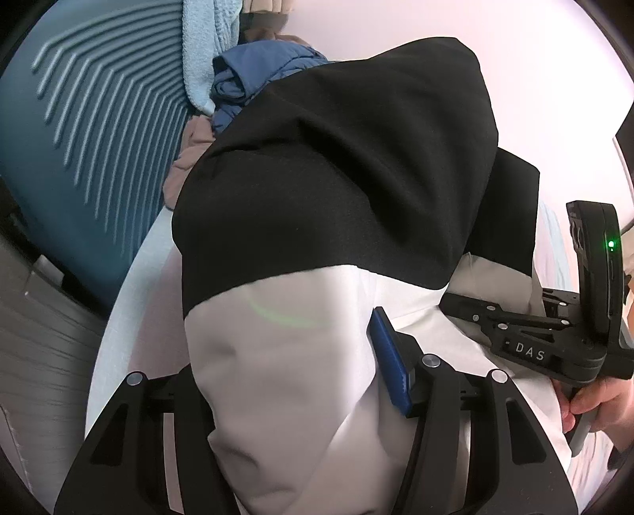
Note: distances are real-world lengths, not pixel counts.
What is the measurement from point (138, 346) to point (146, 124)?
0.623 ft

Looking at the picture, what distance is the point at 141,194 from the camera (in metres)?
0.186

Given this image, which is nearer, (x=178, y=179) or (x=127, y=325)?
(x=127, y=325)

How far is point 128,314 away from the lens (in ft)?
0.472

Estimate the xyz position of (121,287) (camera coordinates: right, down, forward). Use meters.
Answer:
(-0.157, 0.022, 0.152)

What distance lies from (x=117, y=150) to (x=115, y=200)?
0.044 meters

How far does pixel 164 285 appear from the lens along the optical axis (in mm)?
163

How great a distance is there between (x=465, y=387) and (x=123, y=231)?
26.2 centimetres

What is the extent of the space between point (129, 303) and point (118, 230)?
0.072 metres

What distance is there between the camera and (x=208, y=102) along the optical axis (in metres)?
0.207

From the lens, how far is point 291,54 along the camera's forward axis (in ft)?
0.773

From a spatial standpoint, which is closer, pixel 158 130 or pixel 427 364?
pixel 427 364

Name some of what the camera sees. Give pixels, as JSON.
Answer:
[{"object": "garment", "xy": [337, 159]}]

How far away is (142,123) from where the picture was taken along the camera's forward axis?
153mm

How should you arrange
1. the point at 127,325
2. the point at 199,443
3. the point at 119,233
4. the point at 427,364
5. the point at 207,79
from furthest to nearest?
the point at 207,79, the point at 119,233, the point at 127,325, the point at 427,364, the point at 199,443

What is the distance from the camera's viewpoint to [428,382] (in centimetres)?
6.6

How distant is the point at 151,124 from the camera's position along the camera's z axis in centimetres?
16.6

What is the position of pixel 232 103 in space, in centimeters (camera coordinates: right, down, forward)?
(-8.7, -16.7, 21.1)
